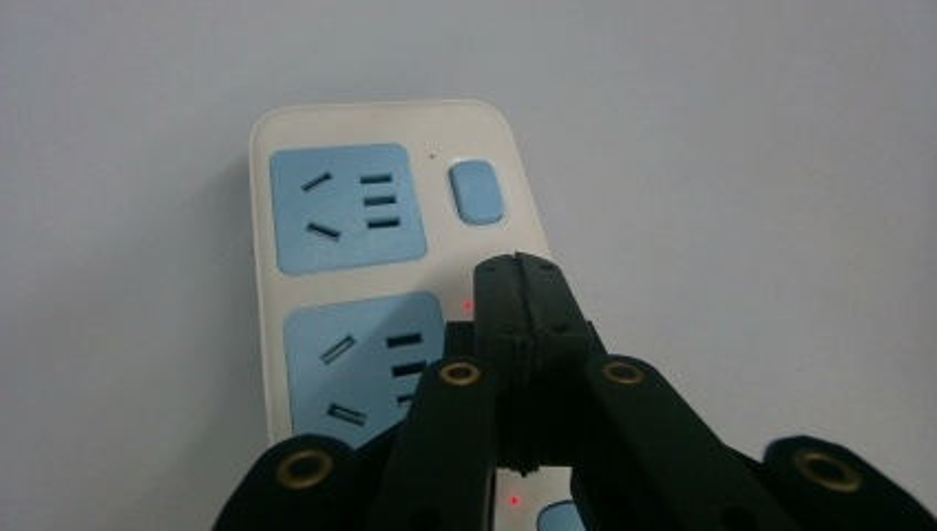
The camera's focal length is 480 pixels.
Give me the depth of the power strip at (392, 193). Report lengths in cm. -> 11.9 centimeters
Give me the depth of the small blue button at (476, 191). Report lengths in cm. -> 12.4 centimeters
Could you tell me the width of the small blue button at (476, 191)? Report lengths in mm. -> 12 millimeters
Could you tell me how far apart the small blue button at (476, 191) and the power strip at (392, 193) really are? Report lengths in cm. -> 2.1 centimeters
